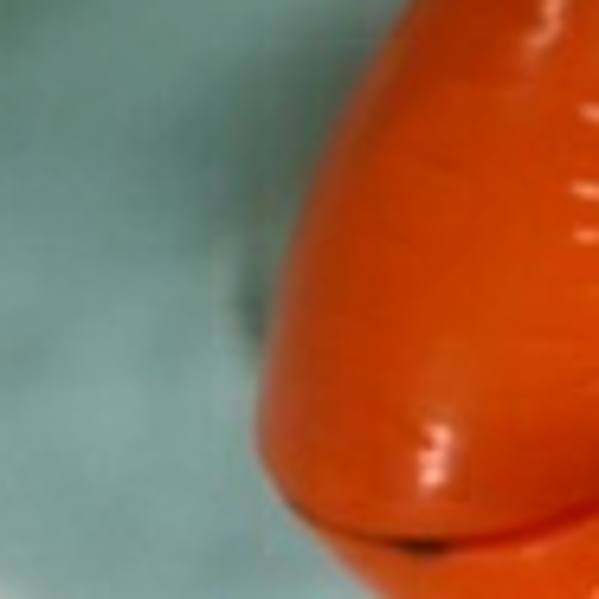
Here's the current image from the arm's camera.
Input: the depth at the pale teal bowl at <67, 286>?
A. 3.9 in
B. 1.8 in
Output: A
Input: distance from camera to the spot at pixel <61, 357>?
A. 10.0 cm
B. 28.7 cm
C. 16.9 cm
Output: A
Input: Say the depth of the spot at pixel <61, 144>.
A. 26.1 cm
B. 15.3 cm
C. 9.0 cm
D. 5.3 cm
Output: C
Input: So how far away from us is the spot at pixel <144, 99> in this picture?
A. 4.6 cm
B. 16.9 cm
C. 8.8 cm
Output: C
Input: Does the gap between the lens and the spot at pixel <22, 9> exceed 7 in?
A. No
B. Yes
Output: A
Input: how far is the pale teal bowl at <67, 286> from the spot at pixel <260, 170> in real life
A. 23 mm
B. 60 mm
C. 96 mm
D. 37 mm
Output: A
